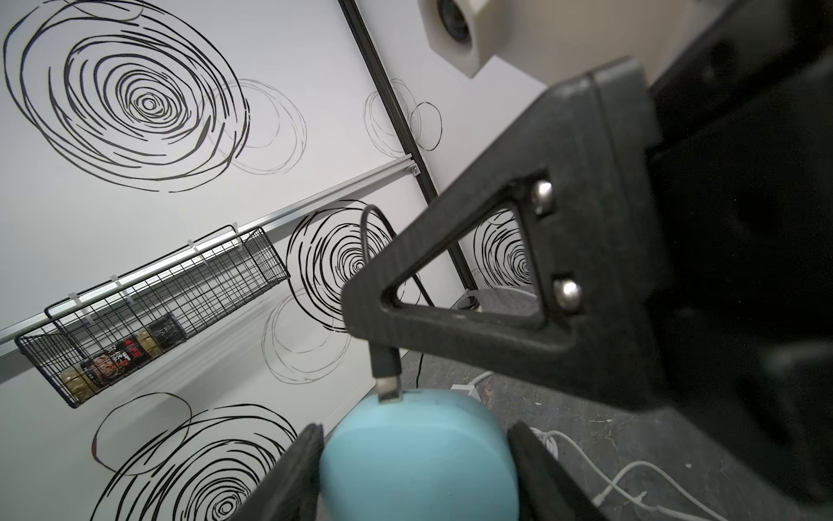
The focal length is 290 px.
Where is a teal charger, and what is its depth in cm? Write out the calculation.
Pixel: (418, 456)
Edge pixels: (322, 455), (511, 455)
Size in pixels = 511 - 322 = 189 px
Physical size ~ 5.1 cm
Depth = focal length * physical size / size in pixels = 290 * 5.1 / 189 = 7.8 cm
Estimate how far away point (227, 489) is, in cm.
53.3
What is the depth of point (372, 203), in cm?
79.2
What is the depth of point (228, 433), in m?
0.548
